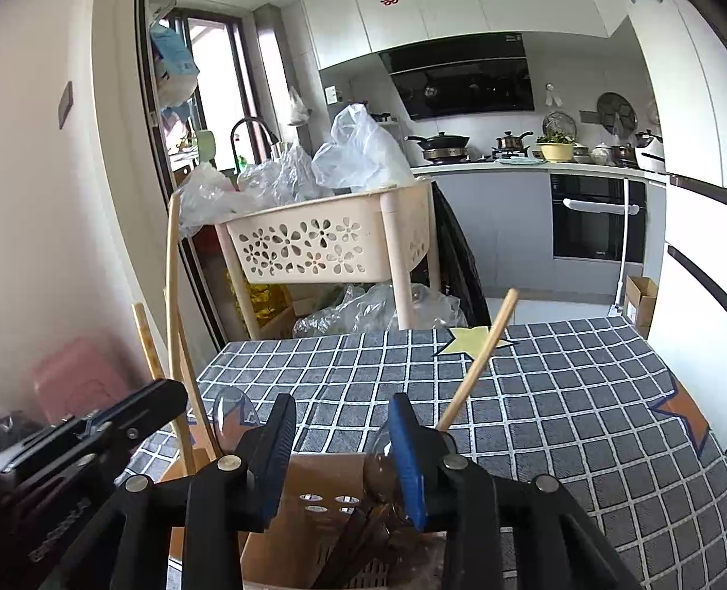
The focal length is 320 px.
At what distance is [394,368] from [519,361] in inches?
6.95

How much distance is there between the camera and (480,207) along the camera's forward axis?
156.5 cm

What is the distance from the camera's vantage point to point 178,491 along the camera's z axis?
0.059m

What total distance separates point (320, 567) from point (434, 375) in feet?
0.904

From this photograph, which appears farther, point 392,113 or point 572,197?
point 392,113

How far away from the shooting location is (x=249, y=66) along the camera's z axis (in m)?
1.689

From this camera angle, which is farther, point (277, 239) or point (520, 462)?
point (277, 239)

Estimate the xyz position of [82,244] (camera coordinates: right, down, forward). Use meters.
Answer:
(-0.780, -0.169, 0.619)

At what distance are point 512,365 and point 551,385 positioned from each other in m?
0.066

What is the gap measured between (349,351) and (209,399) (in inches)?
9.10

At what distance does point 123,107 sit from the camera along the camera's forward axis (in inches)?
17.25

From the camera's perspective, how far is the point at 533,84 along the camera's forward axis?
1.495 m

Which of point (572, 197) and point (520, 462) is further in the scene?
point (572, 197)

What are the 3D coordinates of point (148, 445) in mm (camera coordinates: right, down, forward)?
(-296, 203, 326)

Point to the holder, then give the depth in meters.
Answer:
(297, 492), 0.169 meters

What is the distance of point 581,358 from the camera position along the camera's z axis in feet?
1.178

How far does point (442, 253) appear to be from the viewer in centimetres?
65.8

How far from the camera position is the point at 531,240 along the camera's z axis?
151.3 centimetres
